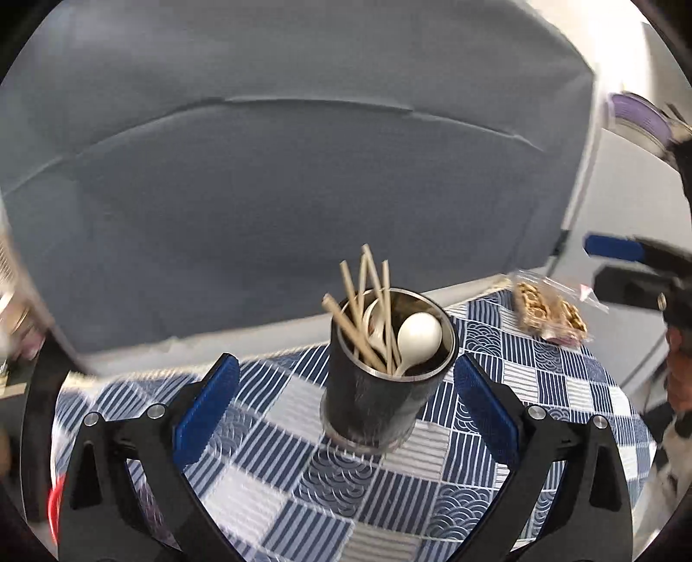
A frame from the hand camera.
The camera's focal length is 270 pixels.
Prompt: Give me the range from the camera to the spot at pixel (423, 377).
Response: 0.170 metres from the camera.

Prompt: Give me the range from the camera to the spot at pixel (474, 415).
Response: 0.086 metres from the camera.

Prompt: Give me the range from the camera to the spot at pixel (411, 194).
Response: 0.339 metres from the camera.

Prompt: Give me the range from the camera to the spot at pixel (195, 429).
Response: 0.066 metres from the camera.

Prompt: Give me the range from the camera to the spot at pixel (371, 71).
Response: 0.221 metres from the camera.

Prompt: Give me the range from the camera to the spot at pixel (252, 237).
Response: 0.298 metres from the camera.

